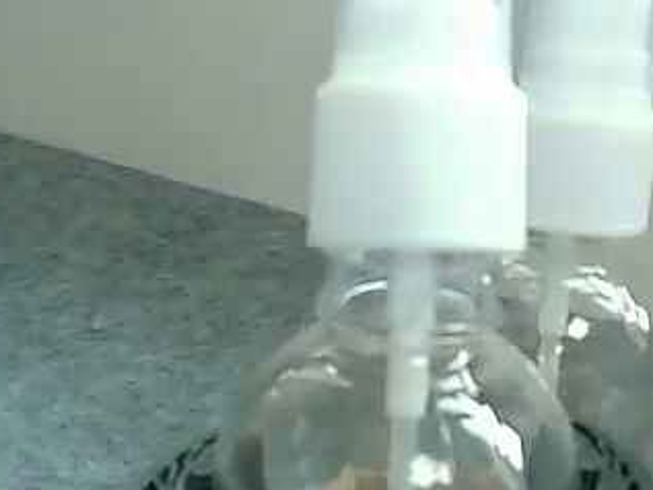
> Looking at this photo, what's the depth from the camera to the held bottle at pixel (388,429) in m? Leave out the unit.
0.100
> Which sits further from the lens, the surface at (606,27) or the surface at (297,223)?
surface at (297,223)
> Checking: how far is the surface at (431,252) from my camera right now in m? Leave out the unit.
0.097
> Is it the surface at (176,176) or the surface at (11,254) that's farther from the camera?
surface at (176,176)
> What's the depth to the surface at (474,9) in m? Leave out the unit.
0.094
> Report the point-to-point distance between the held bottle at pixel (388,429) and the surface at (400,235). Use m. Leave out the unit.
0.022
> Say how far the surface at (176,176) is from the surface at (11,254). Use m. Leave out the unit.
0.102
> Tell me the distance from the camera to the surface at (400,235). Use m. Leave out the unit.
0.095
